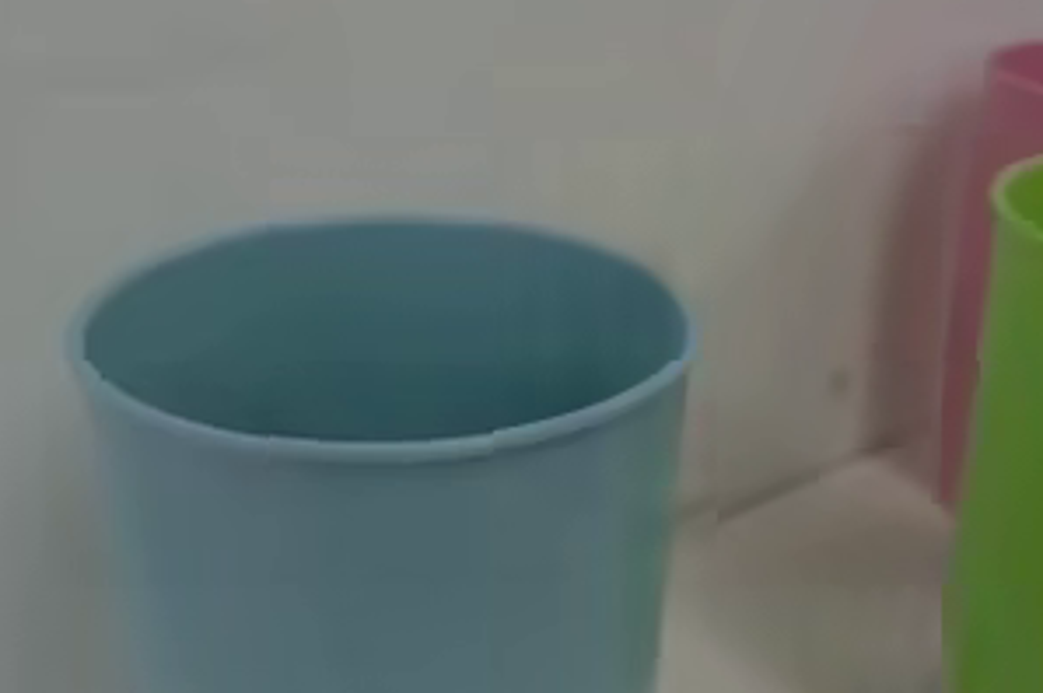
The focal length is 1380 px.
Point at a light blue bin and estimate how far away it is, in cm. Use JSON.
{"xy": [393, 575], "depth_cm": 31.2}
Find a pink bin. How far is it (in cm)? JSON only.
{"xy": [1016, 85], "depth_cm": 59.6}
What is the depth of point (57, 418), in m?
0.473
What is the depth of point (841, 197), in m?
0.668
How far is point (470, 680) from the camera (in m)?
0.330
